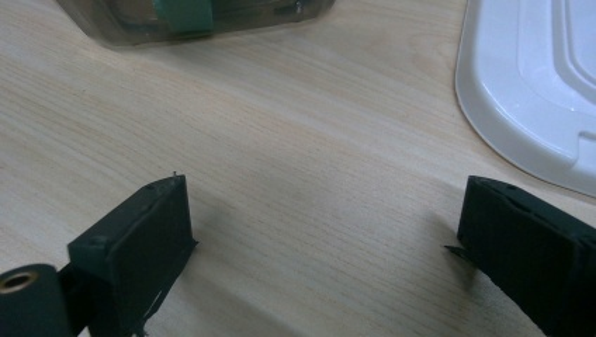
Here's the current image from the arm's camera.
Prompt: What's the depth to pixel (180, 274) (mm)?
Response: Approximately 95 mm.

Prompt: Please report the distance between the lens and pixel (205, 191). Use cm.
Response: Depth: 10.8 cm.

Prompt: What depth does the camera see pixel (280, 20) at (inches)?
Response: The depth is 5.8 in.

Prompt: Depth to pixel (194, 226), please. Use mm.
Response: Around 102 mm.

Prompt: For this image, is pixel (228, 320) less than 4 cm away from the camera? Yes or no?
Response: no

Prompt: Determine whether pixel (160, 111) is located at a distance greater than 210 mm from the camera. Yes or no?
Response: no

